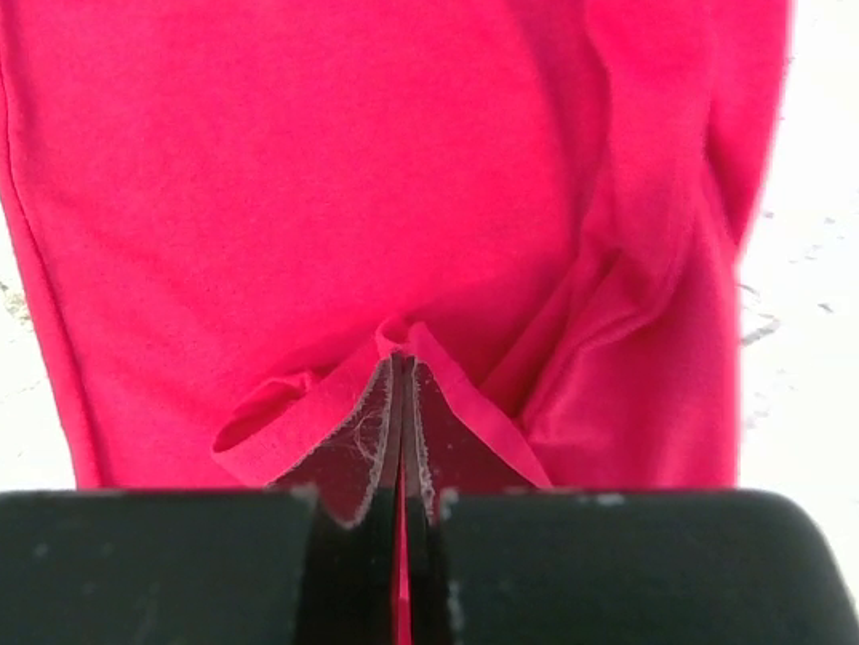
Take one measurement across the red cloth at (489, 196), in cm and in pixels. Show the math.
Physical size ≈ 22.1 cm
Endpoints: (2, 196), (754, 196)
Size in the image = 754 - 2 = 752 px
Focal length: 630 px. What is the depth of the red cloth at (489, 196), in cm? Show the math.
Distance from the camera = focal length · physical size / size in the image = 630 · 22.1 / 752 = 18.5 cm
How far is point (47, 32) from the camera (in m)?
0.175
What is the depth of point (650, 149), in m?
0.174
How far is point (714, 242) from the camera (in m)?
0.177
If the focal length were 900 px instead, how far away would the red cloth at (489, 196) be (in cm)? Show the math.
Distance from the camera = focal length · physical size / size in the image = 900 · 22.1 / 752 = 26.4 cm
